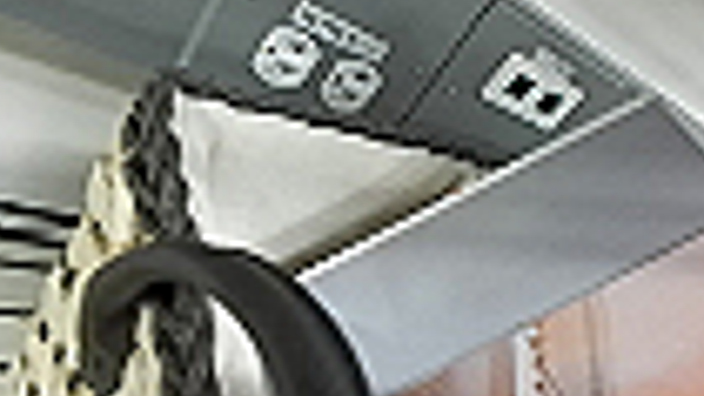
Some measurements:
For this photo, is the spot at (459, 70) or the spot at (667, 50) closer to the camera?
The spot at (459, 70)

For this photo, is the spot at (687, 90) or the spot at (23, 83) closer to the camera?
The spot at (23, 83)

For this photo, is the spot at (103, 30) or the spot at (673, 30) closer to the camera?
The spot at (103, 30)

Camera distance of the spot at (318, 63), in cm? No need to be exact.
34 cm

Work out how far the spot at (459, 70) is from the spot at (687, 90). Measure in cm. No need to be exact.
24 cm

